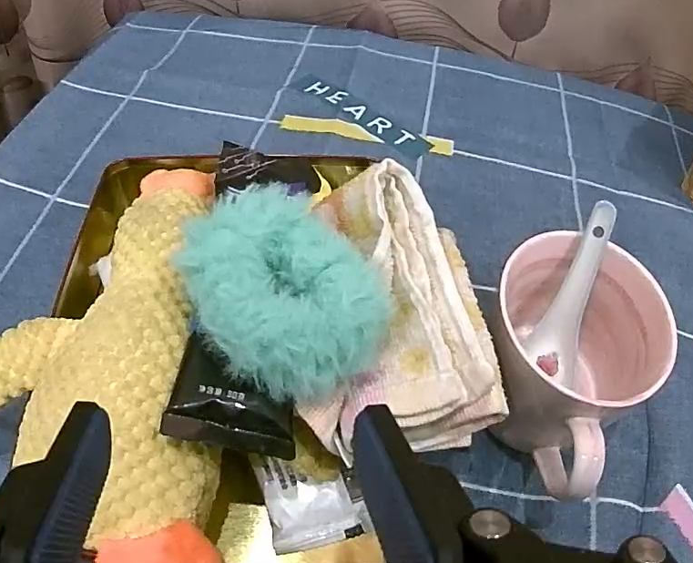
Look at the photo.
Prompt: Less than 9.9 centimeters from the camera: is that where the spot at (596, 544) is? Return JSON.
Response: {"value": false}

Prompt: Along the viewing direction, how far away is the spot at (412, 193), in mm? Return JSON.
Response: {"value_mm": 239}

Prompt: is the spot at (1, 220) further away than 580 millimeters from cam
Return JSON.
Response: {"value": false}

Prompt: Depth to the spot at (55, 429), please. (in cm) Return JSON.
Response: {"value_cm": 19.1}

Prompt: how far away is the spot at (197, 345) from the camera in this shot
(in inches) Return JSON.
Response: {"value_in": 8.3}

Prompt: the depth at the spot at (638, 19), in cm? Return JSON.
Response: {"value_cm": 44.9}

